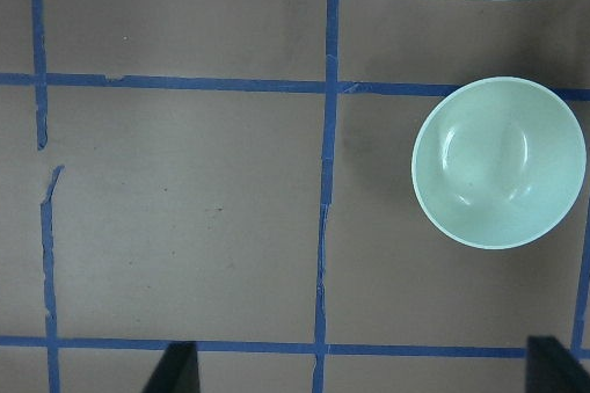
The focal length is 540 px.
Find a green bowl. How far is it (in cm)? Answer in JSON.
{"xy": [500, 155], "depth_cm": 46.7}
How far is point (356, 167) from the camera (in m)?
0.470
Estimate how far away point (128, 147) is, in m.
0.464
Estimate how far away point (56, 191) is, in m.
0.469
